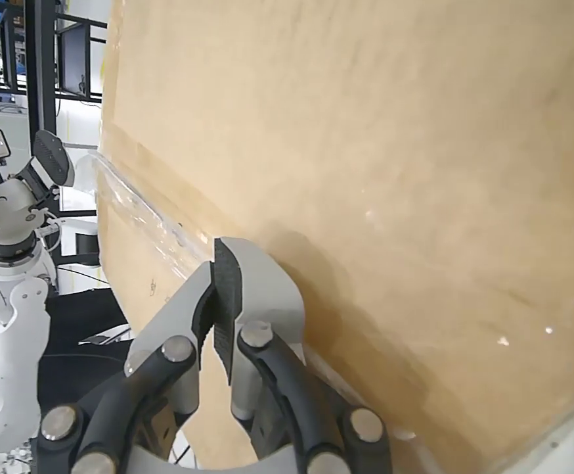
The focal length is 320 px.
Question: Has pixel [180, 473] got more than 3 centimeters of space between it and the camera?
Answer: yes

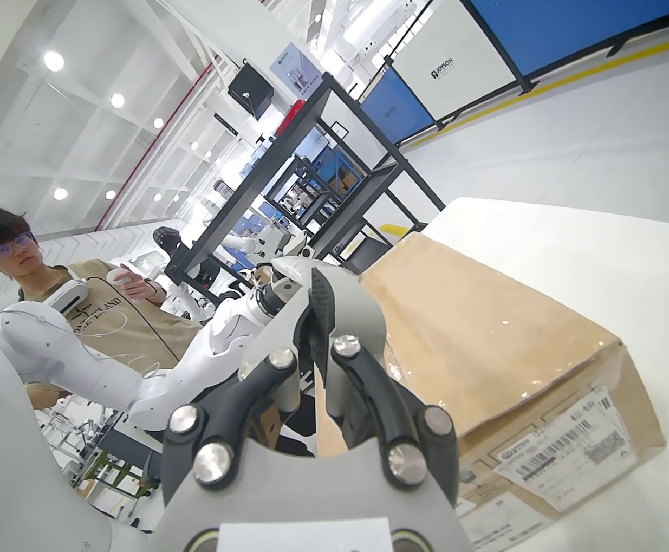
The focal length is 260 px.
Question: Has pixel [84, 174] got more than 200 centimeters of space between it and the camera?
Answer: yes

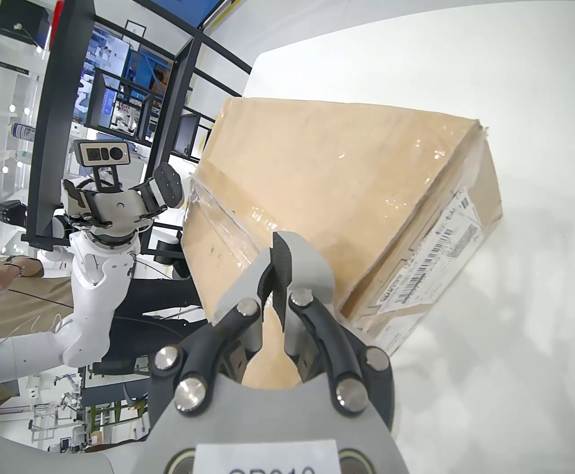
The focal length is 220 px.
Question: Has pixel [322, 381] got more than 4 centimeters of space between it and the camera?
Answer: yes

